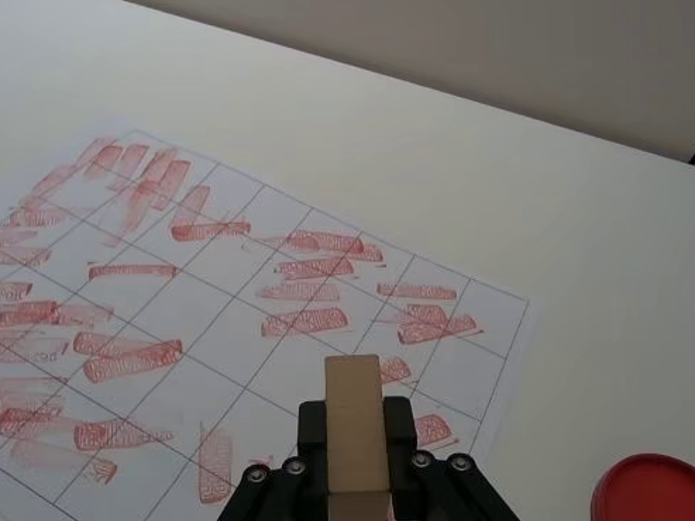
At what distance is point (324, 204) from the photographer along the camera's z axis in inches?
12.95

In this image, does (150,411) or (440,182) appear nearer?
(150,411)

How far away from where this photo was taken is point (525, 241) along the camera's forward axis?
1.088 feet

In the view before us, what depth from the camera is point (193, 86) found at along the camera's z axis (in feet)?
1.276

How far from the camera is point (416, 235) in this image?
12.70 inches

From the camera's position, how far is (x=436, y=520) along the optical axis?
0.462 ft

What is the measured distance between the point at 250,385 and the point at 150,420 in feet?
0.145

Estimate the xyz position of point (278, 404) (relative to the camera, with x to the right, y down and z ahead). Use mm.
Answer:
(-30, 63, 241)

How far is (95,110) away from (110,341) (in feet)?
0.599

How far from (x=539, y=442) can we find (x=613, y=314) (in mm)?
98

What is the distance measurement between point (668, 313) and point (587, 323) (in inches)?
2.09

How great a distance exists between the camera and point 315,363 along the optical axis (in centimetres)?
25.6

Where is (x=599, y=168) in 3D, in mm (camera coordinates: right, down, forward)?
(175, -64, 388)

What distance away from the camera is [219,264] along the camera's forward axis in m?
0.289

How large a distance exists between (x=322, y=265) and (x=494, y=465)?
13.0 cm

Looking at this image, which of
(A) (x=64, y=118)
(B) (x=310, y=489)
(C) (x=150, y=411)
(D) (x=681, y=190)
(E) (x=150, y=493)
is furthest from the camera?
(D) (x=681, y=190)

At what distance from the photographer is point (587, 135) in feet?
1.344

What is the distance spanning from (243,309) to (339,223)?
0.266 ft

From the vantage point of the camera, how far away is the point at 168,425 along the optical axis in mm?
228

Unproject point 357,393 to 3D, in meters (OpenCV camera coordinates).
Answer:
(0.003, 0.040, 0.166)

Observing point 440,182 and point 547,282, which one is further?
point 440,182

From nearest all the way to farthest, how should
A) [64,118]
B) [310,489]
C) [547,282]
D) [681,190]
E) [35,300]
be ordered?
[310,489], [35,300], [547,282], [64,118], [681,190]

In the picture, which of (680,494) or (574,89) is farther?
(574,89)
